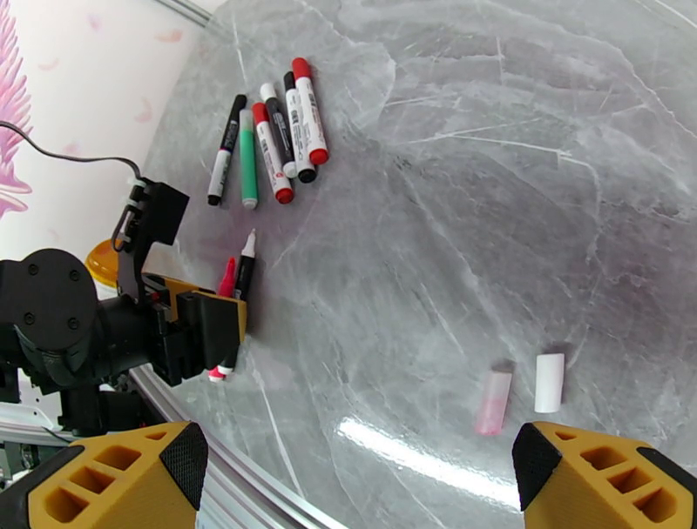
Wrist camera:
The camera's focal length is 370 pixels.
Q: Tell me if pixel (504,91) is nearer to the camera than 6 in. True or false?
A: false
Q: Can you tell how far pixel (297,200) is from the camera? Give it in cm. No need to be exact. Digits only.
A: 32
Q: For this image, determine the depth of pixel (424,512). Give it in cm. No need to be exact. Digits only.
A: 20
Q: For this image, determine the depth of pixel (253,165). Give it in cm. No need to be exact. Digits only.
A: 36
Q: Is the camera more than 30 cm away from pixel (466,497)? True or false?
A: false
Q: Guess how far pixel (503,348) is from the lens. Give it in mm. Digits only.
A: 197
